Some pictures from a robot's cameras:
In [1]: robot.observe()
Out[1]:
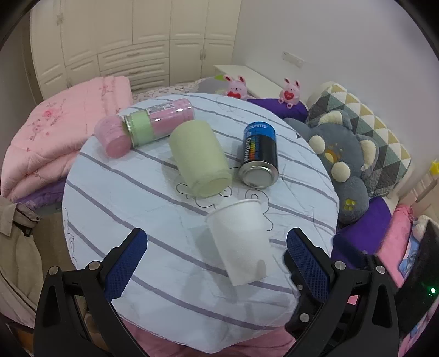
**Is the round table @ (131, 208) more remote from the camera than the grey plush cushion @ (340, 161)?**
No

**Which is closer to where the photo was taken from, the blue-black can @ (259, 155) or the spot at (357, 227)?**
The blue-black can @ (259, 155)

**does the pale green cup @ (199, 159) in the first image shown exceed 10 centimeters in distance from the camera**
Yes

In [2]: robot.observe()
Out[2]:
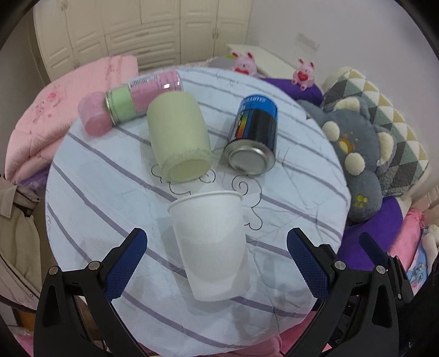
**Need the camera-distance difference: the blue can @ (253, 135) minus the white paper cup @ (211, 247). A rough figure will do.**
6 centimeters

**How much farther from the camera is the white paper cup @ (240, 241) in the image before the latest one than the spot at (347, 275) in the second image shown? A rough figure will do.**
11 centimeters

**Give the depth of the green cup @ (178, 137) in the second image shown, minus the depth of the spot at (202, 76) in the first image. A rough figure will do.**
-162 centimeters

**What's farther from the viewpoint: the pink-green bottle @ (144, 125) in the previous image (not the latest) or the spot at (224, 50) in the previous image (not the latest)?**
The spot at (224, 50) in the previous image (not the latest)

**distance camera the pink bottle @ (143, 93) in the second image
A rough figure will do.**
23 centimeters

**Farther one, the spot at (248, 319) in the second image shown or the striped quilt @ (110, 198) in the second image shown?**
The striped quilt @ (110, 198) in the second image shown

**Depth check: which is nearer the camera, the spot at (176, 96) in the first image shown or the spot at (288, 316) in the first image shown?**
The spot at (288, 316) in the first image shown

